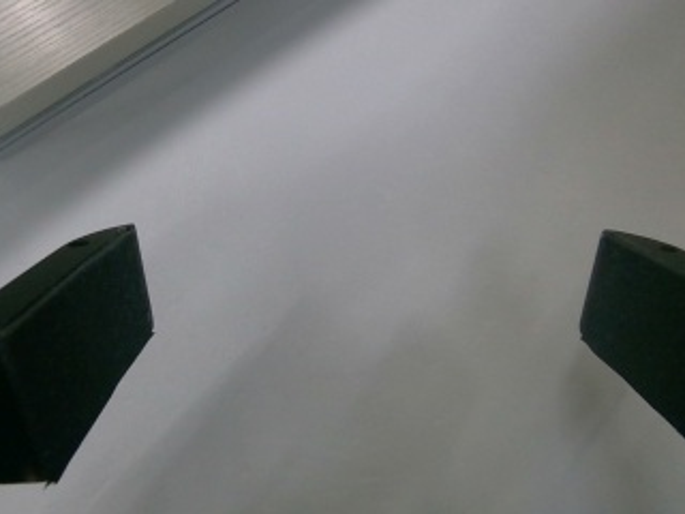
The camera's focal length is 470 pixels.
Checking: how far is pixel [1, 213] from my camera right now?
Roughly 157 millimetres
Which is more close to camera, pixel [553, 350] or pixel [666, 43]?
Pixel [553, 350]
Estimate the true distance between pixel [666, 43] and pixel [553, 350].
Roughly 136 millimetres
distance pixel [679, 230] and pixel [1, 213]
Roughly 220 millimetres
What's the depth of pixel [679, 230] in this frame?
Roughly 141 millimetres
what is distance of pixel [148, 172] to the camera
Roughly 162 millimetres
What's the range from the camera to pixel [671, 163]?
Roughly 153 millimetres
